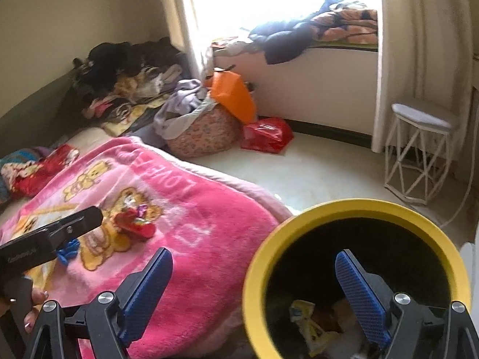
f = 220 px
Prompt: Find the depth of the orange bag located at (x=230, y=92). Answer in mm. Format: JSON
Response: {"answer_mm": 1422}

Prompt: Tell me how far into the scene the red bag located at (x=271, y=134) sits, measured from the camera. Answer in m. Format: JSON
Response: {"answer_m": 1.477}

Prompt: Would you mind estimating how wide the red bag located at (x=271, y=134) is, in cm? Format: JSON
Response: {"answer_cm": 36.6}

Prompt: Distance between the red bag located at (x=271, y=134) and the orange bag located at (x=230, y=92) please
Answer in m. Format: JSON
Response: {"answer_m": 0.410}

